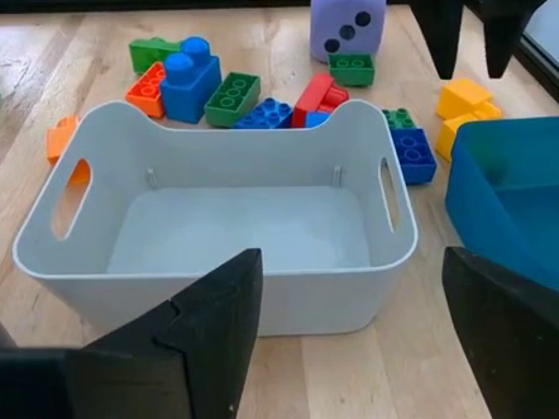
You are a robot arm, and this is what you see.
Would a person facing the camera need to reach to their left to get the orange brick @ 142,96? No
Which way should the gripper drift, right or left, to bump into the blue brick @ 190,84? Left
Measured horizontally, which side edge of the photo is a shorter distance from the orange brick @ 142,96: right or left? Left
